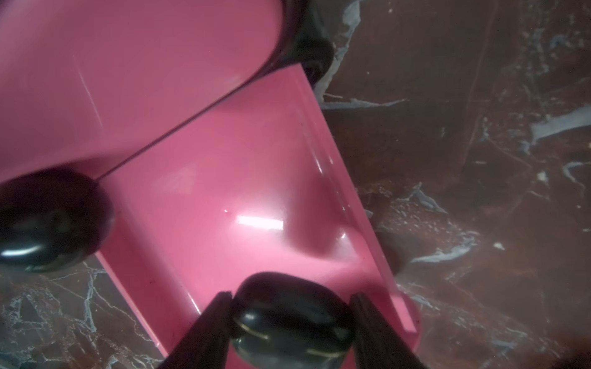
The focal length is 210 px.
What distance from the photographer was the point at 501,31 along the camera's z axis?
0.105 meters

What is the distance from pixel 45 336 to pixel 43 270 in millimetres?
357

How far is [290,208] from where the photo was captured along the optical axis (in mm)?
138

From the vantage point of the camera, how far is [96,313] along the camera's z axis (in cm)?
22.8

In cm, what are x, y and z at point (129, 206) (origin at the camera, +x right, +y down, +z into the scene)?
(-13.1, 1.6, 16.2)

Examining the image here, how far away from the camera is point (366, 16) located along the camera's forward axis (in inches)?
4.51

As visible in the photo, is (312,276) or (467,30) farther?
(312,276)

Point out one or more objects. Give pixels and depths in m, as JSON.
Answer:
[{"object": "black earphone case", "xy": [290, 325], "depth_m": 0.082}, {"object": "open bottom drawer", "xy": [221, 199], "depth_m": 0.146}]

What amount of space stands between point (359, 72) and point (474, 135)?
0.227 feet

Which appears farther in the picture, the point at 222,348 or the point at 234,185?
the point at 234,185

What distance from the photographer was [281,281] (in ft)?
0.297

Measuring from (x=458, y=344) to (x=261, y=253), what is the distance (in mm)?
143

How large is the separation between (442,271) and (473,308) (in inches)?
1.15

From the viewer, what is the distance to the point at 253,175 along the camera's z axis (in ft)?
0.447

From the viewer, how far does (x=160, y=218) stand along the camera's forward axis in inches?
6.34

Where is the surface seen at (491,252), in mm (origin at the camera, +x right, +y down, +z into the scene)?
(114, 37, 127)

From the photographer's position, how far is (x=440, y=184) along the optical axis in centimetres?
12.5

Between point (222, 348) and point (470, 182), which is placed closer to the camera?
point (222, 348)
